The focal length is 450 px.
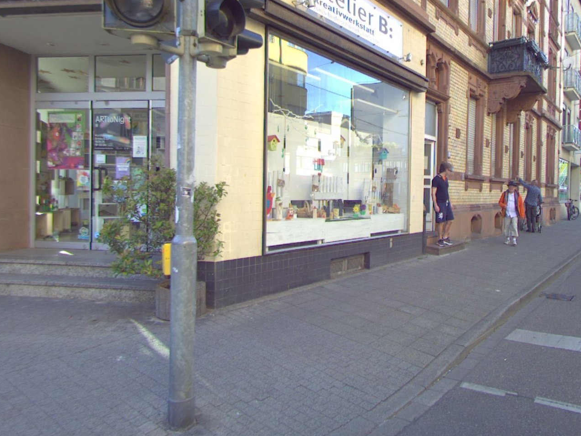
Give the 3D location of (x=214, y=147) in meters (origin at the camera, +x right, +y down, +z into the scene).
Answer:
(-0.82, -0.75, 4.99)

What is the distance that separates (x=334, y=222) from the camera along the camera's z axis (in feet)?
22.4

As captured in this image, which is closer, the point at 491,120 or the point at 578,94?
the point at 491,120

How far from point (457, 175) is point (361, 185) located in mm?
3818

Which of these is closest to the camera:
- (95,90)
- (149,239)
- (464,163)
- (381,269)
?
(149,239)

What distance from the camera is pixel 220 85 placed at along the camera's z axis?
16.3 ft

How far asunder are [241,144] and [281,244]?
5.13ft

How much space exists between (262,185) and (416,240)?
401 centimetres

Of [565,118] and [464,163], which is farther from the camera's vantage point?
[565,118]

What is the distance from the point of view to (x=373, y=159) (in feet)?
30.7

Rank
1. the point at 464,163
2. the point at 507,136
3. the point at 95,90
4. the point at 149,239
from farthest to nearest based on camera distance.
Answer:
the point at 507,136, the point at 464,163, the point at 95,90, the point at 149,239

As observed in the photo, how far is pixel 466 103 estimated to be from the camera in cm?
1129

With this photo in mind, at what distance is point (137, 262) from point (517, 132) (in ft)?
48.8

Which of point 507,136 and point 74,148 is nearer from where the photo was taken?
point 74,148

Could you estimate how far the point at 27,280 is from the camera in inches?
217

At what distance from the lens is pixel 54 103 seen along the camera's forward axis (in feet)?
22.6

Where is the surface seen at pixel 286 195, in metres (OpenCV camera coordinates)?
(-0.05, -0.32, 6.62)

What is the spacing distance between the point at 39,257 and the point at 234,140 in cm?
299

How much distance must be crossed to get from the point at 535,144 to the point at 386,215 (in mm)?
13079

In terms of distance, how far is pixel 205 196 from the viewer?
4.96m

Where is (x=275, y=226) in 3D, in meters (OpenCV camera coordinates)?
(-0.18, 0.10, 5.80)

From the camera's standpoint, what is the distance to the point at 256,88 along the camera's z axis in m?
5.38

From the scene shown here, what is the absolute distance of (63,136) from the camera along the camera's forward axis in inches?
269
